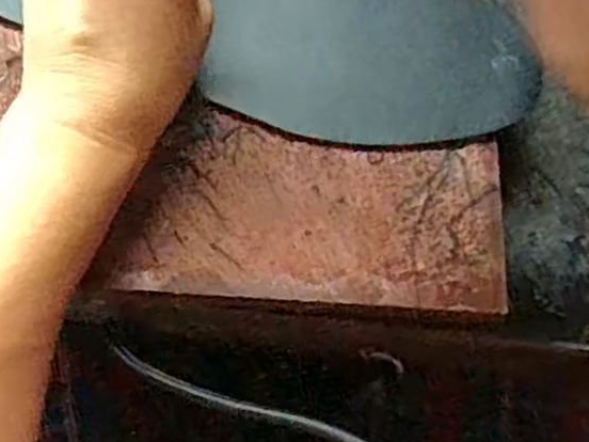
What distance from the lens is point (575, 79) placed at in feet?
0.721

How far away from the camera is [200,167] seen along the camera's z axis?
32.1 centimetres

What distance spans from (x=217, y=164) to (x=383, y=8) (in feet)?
0.355

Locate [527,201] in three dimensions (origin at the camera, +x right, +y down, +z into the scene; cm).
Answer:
(11.1, -0.9, 38.0)

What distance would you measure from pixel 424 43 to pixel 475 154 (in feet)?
0.181

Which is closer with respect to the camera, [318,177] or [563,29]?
[563,29]

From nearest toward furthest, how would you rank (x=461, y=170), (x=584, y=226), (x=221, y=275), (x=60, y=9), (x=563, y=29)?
1. (x=563, y=29)
2. (x=60, y=9)
3. (x=221, y=275)
4. (x=461, y=170)
5. (x=584, y=226)

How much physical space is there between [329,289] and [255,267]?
0.032m

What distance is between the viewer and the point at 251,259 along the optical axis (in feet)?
1.025

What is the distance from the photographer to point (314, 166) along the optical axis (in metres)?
0.329

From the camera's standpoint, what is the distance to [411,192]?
333 millimetres

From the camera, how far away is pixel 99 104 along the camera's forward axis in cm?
25.9

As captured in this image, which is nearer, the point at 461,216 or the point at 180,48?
the point at 180,48

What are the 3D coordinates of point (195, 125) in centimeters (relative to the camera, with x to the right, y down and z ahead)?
(-4.3, -4.2, 32.6)

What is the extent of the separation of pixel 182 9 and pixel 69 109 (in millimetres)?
54

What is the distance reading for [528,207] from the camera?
380 millimetres

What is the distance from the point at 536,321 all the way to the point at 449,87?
116 mm

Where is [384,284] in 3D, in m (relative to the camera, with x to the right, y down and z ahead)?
(0.036, 0.026, 0.318)

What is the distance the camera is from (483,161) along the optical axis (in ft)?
1.120

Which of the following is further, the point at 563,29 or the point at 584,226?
the point at 584,226

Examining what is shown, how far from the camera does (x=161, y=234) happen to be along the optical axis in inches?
12.21

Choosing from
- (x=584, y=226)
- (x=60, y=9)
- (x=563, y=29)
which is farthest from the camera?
(x=584, y=226)

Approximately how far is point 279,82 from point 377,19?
5.5 cm
